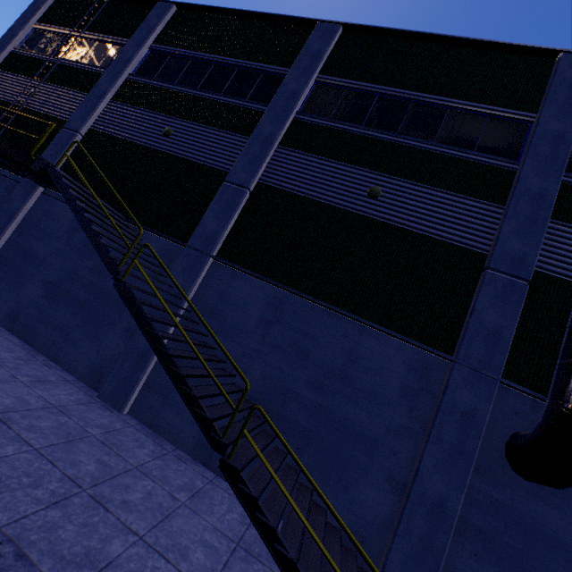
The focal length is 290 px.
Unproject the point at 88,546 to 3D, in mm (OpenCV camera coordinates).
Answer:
(-2642, 3477, 3816)

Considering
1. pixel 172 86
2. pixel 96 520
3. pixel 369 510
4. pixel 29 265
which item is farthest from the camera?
pixel 172 86

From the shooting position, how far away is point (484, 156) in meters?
8.25

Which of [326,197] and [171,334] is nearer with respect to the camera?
[171,334]

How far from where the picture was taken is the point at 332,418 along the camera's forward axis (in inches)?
273

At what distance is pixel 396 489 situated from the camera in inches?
248

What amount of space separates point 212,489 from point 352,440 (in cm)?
336

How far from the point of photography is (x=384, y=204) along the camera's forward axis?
329 inches

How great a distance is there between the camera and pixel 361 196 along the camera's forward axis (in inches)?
338

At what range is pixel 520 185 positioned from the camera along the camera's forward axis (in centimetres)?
761

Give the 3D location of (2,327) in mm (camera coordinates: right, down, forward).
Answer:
(-9395, 1376, 9469)

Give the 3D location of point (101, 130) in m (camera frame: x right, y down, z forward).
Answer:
(-7.41, -6.23, 11.48)

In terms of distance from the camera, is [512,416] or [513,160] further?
[513,160]

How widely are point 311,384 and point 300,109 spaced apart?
9200 millimetres

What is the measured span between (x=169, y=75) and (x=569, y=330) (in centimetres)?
1561

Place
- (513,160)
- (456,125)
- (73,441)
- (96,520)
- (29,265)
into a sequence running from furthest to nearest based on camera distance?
1. (29,265)
2. (456,125)
3. (513,160)
4. (73,441)
5. (96,520)

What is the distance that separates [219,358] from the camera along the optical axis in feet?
25.1

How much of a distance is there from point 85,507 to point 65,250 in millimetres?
8599

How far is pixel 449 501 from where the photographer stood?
233 inches

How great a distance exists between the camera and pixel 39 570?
3.26 m

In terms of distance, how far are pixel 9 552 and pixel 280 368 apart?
5.27m

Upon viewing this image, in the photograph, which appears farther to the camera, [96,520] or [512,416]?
[512,416]

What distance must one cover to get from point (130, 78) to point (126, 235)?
27.8 feet
